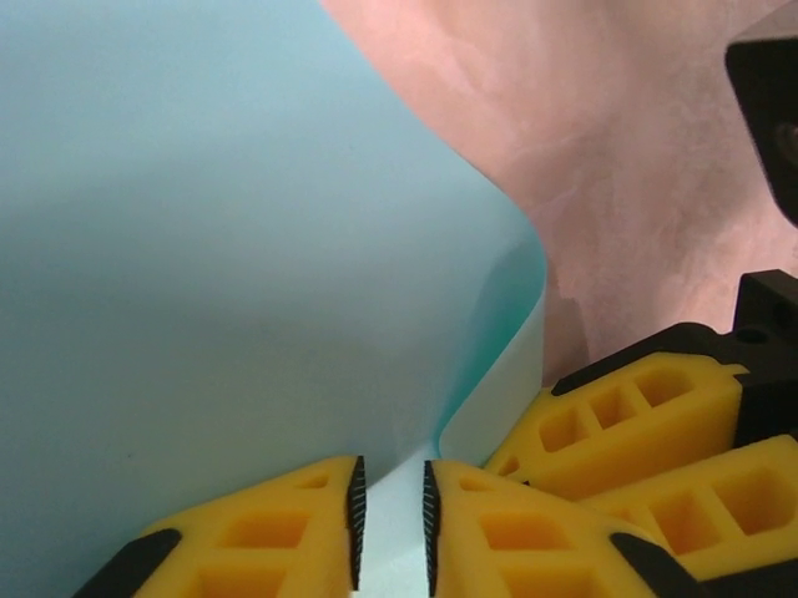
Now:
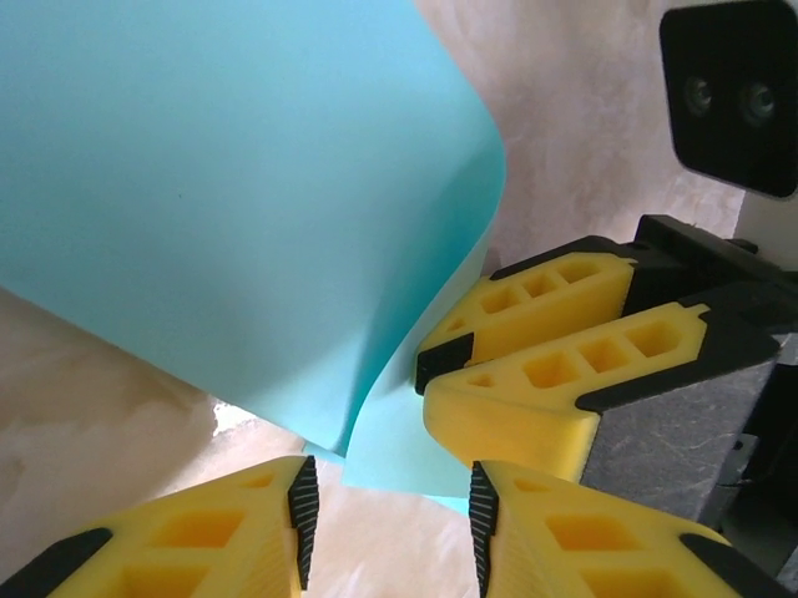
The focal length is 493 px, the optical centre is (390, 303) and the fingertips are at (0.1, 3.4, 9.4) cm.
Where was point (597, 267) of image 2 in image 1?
[690, 380]
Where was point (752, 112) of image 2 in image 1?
out of view
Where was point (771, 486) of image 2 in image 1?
out of view
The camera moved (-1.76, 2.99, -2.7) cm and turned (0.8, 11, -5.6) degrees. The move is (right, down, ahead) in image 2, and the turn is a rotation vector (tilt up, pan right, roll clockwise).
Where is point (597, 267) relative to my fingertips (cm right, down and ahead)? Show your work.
Same point in image 1: (690, 380)
Lens distortion: small
With the camera's turn undone = (690, 380) rotated by (-0.8, -11, 5.6) degrees = (565, 402)
Disparity in y = 402 - 267 = 135 px
Pixels from centre = 402 - 303 = 99 px
Depth = (focal length * move down - pixels from centre * move ahead) / disparity = (493 * 2.99 - 99 * (-2.7)) / 135 = (1474.07 - (-267.3)) / 135 = 1741.37 / 135 = 12.9 cm
Right of the camera = (x - centre x) * depth / focal length = (597 - 390) * 12.9 / 493 = 5.4 cm
Down from the camera = (y - centre y) * depth / focal length = (267 - 303) * 12.9 / 493 = -0.9 cm
From the fingertips = (right, down, depth) - fingertips = (5.4, -0.9, 12.9) - (0.1, 3.4, 9.4) = (5.3, -4.3, 3.5) cm
If I closed now, would that point be between the fingertips? no
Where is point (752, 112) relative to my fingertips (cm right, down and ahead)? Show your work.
Same point in image 1: out of view, so can't triangulate
Depth ~ 10.8 cm
Right of the camera ~ 8.1 cm
Down from the camera ~ -4.2 cm
From the fingertips = (right, down, depth) - fingertips = (8.1, -4.2, 10.8) - (0.1, 3.4, 9.4) = (8.0, -7.6, 1.4) cm
If I closed now, would that point be between the fingertips? no
